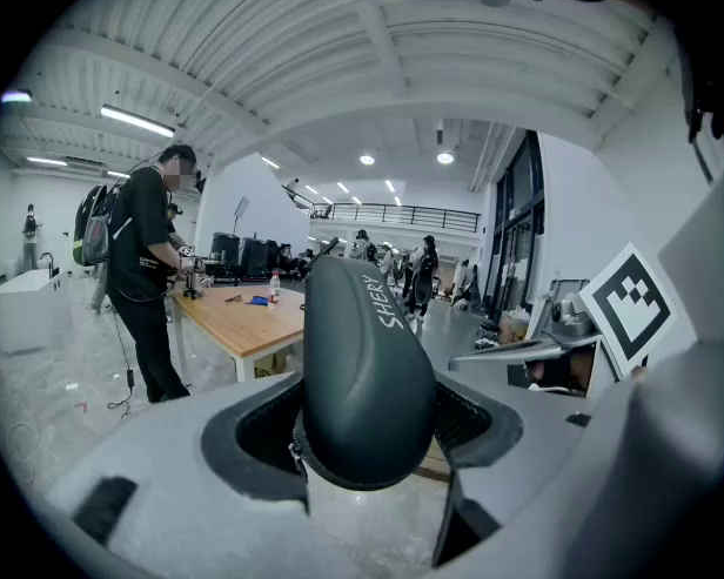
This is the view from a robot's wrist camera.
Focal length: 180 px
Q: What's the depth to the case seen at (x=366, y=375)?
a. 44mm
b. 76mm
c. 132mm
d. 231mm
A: b.
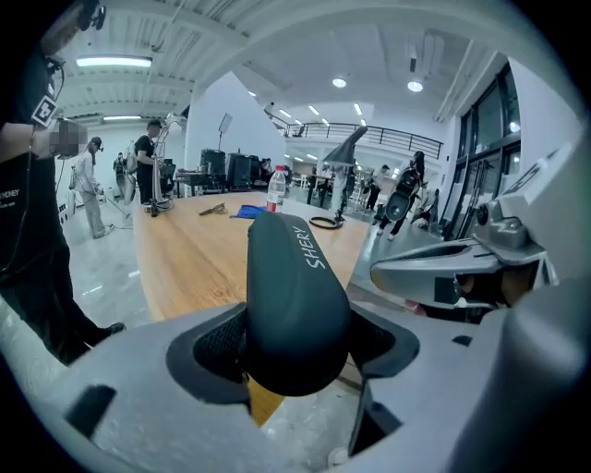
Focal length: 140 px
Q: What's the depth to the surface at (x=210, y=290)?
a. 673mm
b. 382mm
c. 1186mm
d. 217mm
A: d.
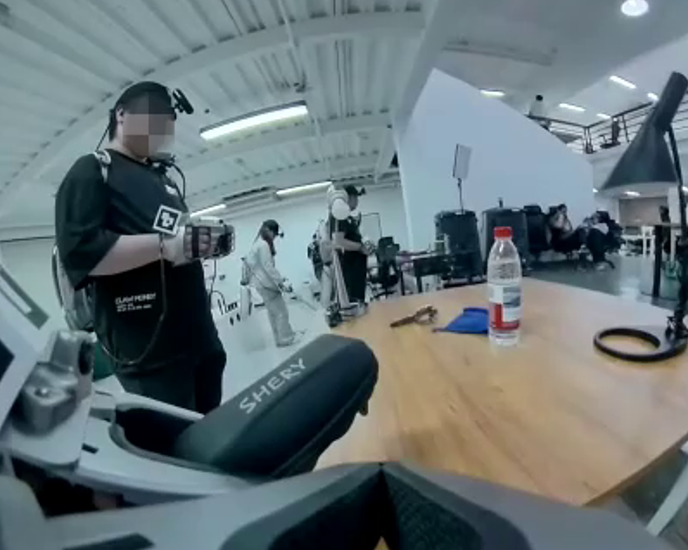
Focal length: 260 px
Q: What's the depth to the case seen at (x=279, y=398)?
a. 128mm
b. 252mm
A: a.
